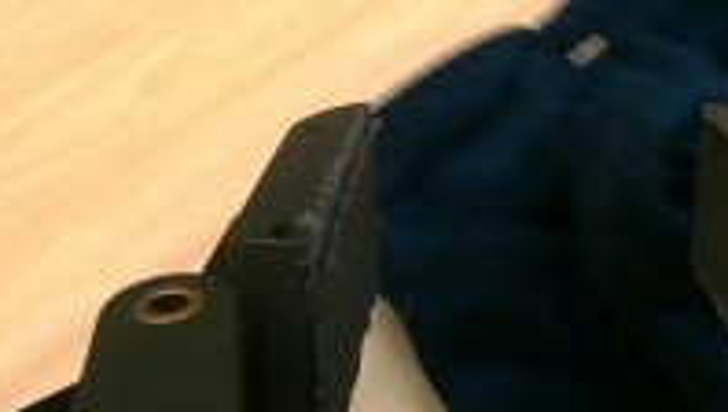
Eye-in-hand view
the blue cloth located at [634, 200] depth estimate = 6 inches.
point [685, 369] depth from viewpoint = 6 inches.
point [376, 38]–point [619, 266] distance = 4 inches.
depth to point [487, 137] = 8 inches.
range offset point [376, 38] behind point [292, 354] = 6 inches.
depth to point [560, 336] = 7 inches.
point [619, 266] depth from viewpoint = 6 inches.
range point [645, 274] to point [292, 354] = 4 inches.
